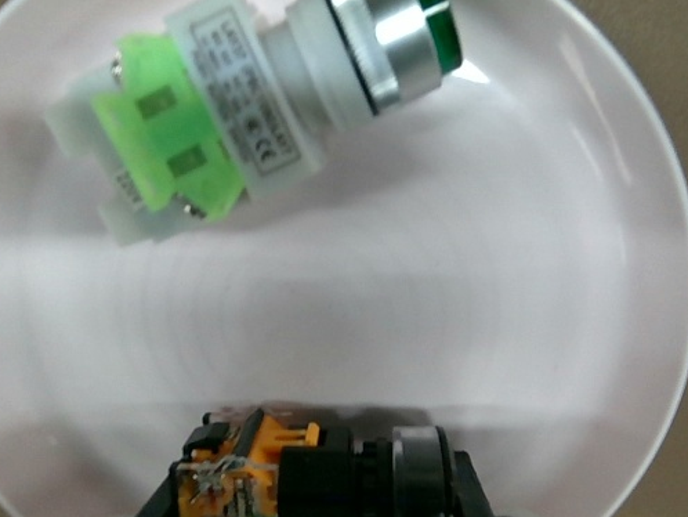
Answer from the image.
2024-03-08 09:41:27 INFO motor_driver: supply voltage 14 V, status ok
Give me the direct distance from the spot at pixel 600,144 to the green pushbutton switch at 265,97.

7.5 centimeters

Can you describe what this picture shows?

A pushbutton switch with a green button lies on a white plate, and a black and orange component is partly visible at the bottom edge.

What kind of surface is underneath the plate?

The plate rests on a plain brownish surface.

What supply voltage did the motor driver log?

14 V

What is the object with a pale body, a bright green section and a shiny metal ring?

It is a pushbutton switch.

